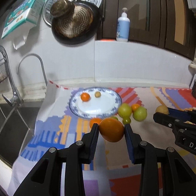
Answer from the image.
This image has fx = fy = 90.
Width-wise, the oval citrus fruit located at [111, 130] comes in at 3.4 cm.
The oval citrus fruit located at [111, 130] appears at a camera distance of 10.5 cm.
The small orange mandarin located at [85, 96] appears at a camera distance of 36.4 cm.
